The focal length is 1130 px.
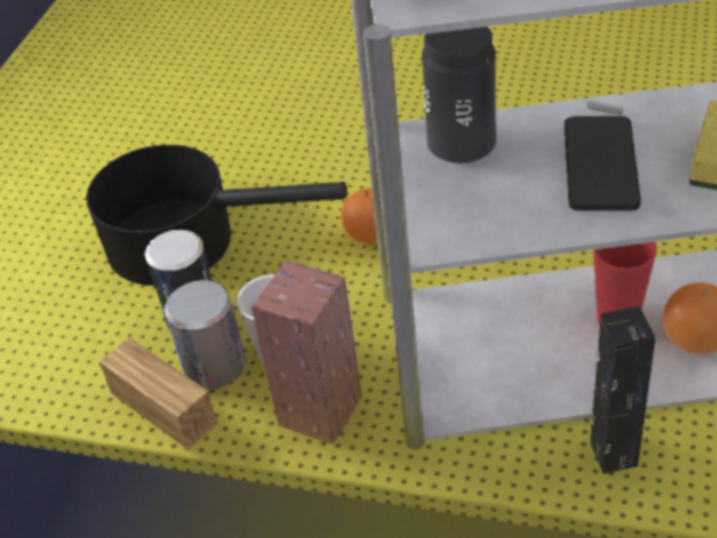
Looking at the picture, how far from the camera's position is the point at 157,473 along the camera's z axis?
221.1 centimetres

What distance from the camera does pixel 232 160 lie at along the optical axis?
1.61 meters

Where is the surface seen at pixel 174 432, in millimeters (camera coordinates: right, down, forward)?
(-201, 179, 1249)

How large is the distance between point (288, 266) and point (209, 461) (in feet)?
0.80

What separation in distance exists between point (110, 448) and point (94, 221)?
0.29 metres

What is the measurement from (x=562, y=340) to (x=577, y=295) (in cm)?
7.5

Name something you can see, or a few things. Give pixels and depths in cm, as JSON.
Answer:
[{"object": "jar", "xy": [459, 93], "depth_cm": 108.1}, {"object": "block", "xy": [158, 392], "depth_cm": 124.0}, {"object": "box", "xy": [309, 350], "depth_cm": 113.6}]

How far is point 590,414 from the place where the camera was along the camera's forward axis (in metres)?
1.23

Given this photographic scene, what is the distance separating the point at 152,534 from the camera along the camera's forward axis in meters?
2.11

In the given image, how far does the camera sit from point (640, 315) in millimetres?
1060

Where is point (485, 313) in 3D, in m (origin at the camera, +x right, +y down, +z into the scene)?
(0.152, 0.054, 1.347)

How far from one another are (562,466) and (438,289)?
290 mm

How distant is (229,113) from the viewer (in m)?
1.69

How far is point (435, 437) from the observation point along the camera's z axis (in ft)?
4.04

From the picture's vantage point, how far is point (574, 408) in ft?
4.05
